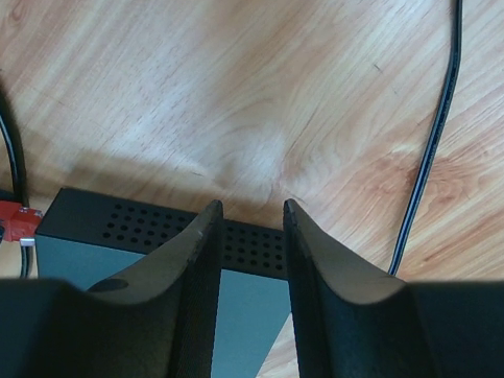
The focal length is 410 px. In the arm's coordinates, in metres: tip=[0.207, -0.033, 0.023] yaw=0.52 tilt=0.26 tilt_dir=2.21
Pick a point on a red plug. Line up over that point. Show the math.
Red plug: at (18, 219)
Spot straight below the gripper: (254, 191)
Offset right in the image ~ -0.087 m
Offset up in the image ~ -0.002 m
Image right, in the arm's axes = (cos(yaw), sin(yaw)) = (cos(0.52), sin(0.52)) = (0.868, 0.497)
Image up, in the arm's axes = (-sin(yaw), cos(yaw)) = (-0.497, 0.868)
Move = offset right * image right + offset up * image up = -0.087 * (0.868, 0.497) + (-0.002) * (-0.497, 0.868) = (-0.075, -0.045) m
Goal = tip + move = (0.207, -0.033) + (-0.075, -0.045) = (0.132, -0.078) m
Length of the move = sqrt((-0.075)**2 + (-0.045)**2) = 0.087 m
Lined up already (within 0.02 m)? 0.087 >= 0.02, so no
